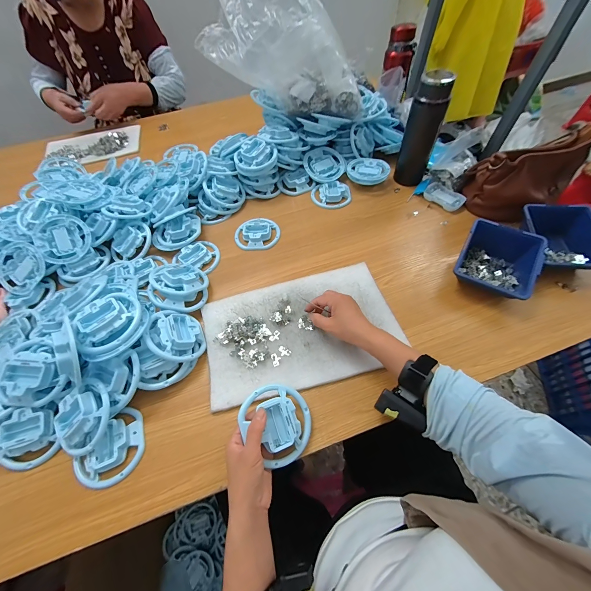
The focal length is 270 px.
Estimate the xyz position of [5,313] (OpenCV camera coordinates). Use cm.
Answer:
(-57.6, 3.6, 52.9)

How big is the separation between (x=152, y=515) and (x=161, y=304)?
11.93 inches

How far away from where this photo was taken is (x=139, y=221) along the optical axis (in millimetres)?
607

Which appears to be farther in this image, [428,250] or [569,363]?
[569,363]

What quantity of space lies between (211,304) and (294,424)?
27.2cm

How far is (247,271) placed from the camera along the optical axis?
1.861 feet

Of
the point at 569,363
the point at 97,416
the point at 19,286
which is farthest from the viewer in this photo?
the point at 569,363

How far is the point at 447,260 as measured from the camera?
542 mm

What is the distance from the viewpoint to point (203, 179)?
633 mm

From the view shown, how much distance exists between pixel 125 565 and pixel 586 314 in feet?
3.945

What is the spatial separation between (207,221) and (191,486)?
0.525 m

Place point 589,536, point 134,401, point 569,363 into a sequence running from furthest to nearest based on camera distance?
point 569,363
point 134,401
point 589,536

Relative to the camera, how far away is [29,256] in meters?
0.539

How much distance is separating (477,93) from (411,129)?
1.355 m

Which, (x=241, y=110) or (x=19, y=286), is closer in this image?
(x=19, y=286)

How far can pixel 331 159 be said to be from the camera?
69.9 cm

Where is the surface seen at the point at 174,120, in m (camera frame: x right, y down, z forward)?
(-0.427, -0.619, 0.944)

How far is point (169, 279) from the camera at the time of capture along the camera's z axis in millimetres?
484

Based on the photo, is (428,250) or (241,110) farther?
(241,110)

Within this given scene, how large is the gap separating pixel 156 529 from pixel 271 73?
1.320 metres

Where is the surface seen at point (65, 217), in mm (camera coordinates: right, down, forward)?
(-490, -166, 568)

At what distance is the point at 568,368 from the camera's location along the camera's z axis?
37.31 inches

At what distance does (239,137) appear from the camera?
0.663m
